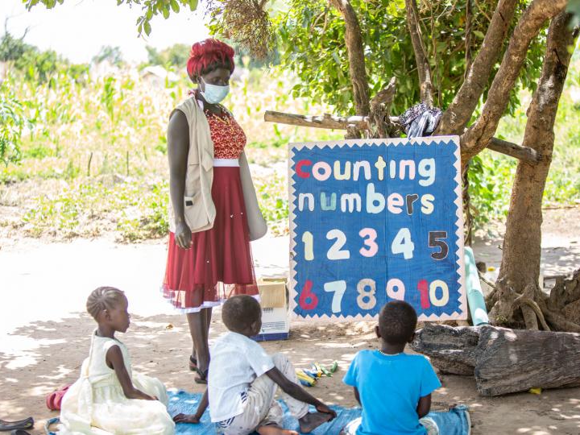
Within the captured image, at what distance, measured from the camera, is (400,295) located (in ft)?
12.4

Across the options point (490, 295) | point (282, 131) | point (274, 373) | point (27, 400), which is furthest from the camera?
point (282, 131)

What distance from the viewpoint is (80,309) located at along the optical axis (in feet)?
21.6

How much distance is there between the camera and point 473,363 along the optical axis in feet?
13.8

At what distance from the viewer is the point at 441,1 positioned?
5.90m

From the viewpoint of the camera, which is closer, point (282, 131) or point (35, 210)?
point (35, 210)

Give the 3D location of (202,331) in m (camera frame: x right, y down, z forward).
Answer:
(-0.50, 0.65, 4.34)

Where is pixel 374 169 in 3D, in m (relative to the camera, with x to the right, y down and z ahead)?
(0.43, -0.25, 3.87)

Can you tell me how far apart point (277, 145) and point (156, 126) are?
236 cm

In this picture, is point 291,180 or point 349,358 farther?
point 349,358

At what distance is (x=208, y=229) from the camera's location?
13.9ft

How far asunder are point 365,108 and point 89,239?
18.1 ft

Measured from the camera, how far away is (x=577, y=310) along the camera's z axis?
487 cm

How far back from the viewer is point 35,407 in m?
4.03

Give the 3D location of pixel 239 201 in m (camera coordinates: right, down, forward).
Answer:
(-0.29, -0.09, 4.39)

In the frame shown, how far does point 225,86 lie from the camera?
427 cm

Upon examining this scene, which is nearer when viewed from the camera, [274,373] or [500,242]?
[274,373]

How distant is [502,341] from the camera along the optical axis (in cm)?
402

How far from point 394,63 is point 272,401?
12.6 ft

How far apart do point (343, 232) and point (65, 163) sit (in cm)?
992

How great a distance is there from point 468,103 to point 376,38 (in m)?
1.82

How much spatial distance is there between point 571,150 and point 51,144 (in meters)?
9.13

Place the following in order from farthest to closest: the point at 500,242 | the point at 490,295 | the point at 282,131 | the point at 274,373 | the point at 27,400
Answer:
the point at 282,131 → the point at 500,242 → the point at 490,295 → the point at 27,400 → the point at 274,373
